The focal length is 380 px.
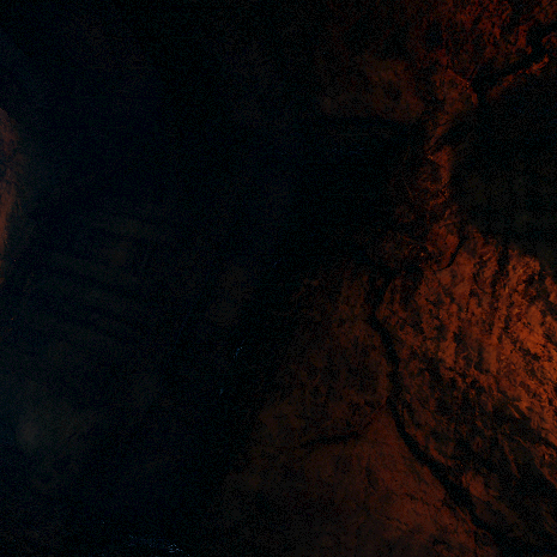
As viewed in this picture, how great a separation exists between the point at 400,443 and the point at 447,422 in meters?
0.47

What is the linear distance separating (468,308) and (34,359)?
491 cm

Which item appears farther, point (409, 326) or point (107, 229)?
point (107, 229)

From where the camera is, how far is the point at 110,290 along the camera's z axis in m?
5.17

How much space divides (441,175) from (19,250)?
18.3 feet

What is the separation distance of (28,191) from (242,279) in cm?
396

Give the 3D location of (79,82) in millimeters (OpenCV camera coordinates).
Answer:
(-2468, -2432, 4977)

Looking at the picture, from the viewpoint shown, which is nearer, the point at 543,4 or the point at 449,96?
the point at 543,4

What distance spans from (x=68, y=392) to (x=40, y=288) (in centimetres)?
162

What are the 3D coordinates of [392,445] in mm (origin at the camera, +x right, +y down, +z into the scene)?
(1080, 1578, 3514)

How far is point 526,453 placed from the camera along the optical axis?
9.98 feet

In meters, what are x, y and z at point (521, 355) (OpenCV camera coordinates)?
(2.15, 0.68, 3.31)

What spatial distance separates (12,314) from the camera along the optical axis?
562 centimetres

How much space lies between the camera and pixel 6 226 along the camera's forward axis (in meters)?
5.96

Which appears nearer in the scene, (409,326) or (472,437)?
(472,437)

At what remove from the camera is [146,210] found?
5.12 metres

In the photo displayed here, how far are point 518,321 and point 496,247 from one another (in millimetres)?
778

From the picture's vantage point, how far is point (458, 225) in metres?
3.97

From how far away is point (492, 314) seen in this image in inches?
139

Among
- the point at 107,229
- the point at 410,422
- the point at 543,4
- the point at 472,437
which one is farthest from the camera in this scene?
the point at 107,229

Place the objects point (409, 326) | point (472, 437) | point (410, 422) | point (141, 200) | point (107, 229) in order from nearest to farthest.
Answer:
point (472, 437)
point (410, 422)
point (409, 326)
point (107, 229)
point (141, 200)

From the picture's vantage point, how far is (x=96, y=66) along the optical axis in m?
4.84

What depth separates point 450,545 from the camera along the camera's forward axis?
313 cm
